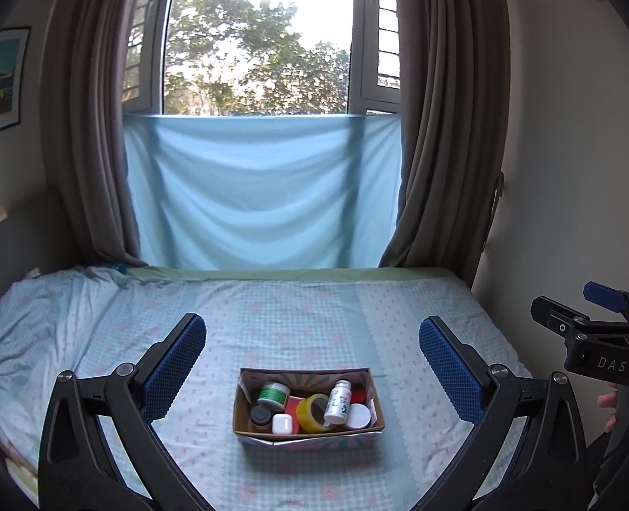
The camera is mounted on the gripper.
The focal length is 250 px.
Please identify which of the small open cardboard box @ x=307, y=439 and the green-labelled jar @ x=273, y=396 is nearest the camera. Answer in a sentence. -> Looking at the small open cardboard box @ x=307, y=439 and the green-labelled jar @ x=273, y=396, the camera sits closer to the small open cardboard box.
What is the distance between the camera and the yellow tape roll @ x=311, y=412? Answer in a sentence. -> Measured from the camera, the yellow tape roll @ x=311, y=412 is 0.492 meters away.
What depth does the camera see the dark jar @ x=260, y=417 at? Answer in a sentence. -> Looking through the camera, the dark jar @ x=260, y=417 is about 0.467 meters away.
What distance is there between the white earbud case @ x=282, y=423 and the green-labelled jar @ x=273, y=396? Answer in a sentence. -> The actual distance between the white earbud case @ x=282, y=423 and the green-labelled jar @ x=273, y=396 is close to 0.069 meters.
Which object lies further away from the lens, the white pill bottle @ x=339, y=402 or the surface at x=228, y=377? Answer in a sentence. -> Of the white pill bottle @ x=339, y=402 and the surface at x=228, y=377, the one with the larger depth is the surface at x=228, y=377.
From this vantage point, how far off is the blue cloth @ x=260, y=190? Answer in a sentence. -> The distance between the lens and the blue cloth @ x=260, y=190 is 1.044 meters.
Could you check if the white earbud case @ x=282, y=423 is closer to the camera than 0.6 meters? Yes or no? -> yes
